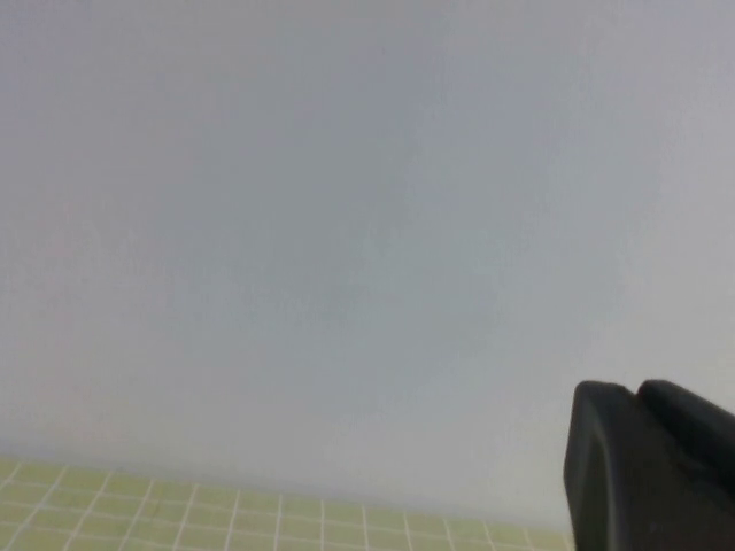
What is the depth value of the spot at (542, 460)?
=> Approx. 0.814 metres.
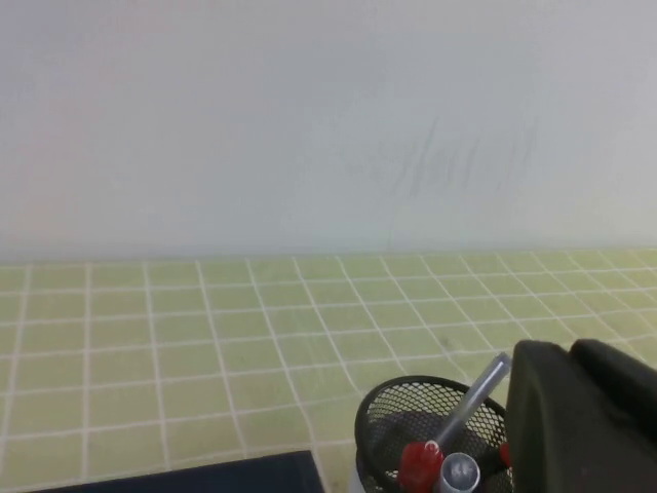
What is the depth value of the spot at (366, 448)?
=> Approx. 0.298 metres.
